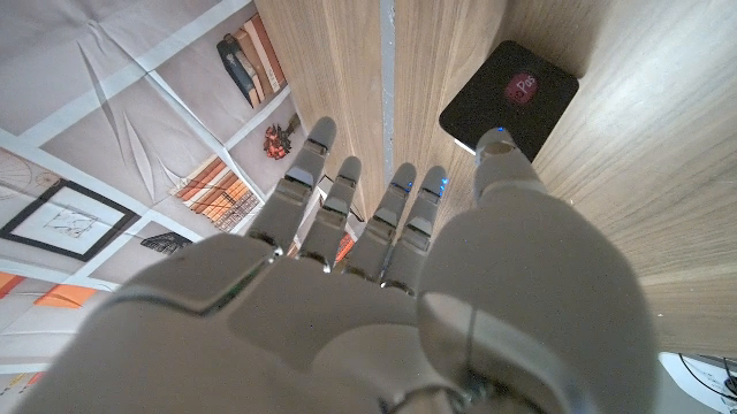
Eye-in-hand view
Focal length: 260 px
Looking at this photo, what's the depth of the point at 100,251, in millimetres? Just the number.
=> 419
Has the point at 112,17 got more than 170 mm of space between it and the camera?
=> Yes.
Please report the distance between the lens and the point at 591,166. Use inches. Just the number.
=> 8.7
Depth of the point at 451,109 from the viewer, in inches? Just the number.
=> 6.9
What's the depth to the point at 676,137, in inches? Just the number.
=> 6.7
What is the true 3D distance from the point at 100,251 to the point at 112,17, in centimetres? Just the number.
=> 32.6
